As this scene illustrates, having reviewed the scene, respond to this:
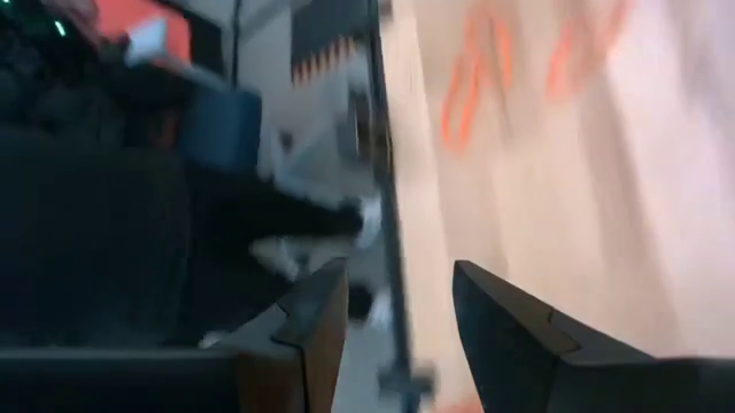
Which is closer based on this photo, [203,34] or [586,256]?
[586,256]

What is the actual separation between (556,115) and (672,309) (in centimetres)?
14.6

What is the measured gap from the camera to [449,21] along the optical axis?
34.4cm

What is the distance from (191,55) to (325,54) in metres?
0.93

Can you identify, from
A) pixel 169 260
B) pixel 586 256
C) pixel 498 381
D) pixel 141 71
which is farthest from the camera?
pixel 141 71

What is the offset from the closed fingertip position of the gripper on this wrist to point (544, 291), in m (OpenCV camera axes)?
(0.114, 0.040, 0.154)

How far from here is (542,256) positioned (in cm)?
26.7

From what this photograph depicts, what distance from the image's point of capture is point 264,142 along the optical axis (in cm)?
183.6

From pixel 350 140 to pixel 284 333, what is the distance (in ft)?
0.92

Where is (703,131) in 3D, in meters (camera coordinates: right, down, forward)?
(0.198, -0.046, 0.219)

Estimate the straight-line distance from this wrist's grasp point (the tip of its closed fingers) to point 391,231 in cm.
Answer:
24.7

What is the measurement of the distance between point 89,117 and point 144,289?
0.79m

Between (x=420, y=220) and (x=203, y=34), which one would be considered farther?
(x=203, y=34)

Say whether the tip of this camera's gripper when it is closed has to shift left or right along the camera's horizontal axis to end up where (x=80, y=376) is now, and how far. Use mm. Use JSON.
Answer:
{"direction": "left", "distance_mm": 38}

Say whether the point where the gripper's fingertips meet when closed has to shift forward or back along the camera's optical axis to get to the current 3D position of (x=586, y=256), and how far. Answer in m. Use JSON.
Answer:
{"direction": "forward", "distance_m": 0.140}

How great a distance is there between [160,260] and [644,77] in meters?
0.70

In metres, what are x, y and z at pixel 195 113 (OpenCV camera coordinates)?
(-0.612, -0.340, 1.309)

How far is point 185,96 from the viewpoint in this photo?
4.276ft

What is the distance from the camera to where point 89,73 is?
1.10 m

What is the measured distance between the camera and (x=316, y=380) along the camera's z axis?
68 mm

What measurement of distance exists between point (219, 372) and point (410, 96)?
354 millimetres

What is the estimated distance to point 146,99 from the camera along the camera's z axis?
4.082ft

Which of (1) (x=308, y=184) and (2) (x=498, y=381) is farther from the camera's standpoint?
(1) (x=308, y=184)

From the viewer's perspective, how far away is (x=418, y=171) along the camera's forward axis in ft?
1.13

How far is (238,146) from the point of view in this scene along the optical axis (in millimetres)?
1142

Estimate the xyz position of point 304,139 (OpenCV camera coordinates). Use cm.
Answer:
(-30.0, -32.7, 174.5)

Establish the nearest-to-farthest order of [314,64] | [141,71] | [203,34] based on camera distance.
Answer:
[141,71] < [314,64] < [203,34]
